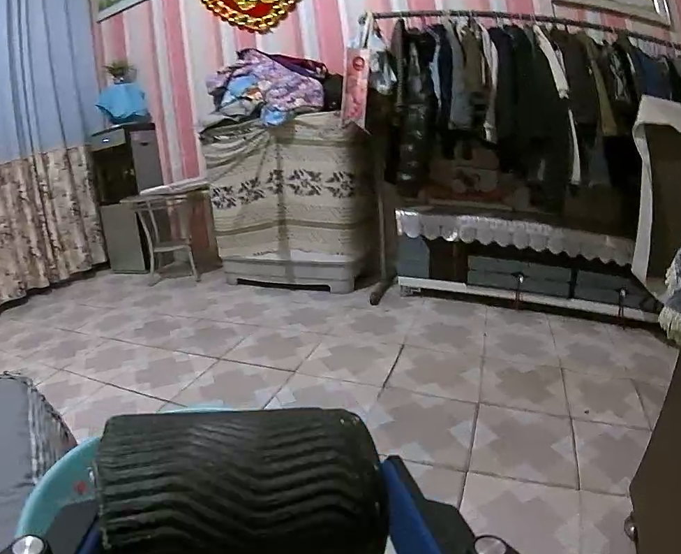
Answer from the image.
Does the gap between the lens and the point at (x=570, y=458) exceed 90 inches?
no
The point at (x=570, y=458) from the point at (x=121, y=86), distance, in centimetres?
308 centimetres
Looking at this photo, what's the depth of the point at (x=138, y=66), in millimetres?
2551 millimetres
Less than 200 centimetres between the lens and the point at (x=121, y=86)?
no
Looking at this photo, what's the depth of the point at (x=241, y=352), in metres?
1.53 metres
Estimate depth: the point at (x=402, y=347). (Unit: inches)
61 inches
